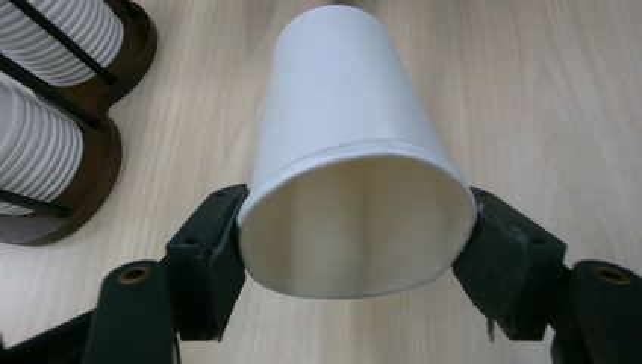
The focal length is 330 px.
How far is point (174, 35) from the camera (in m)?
0.261
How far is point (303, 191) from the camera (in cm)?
7.0
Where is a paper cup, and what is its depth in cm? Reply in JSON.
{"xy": [358, 216], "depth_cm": 7.5}
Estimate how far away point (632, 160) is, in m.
0.172
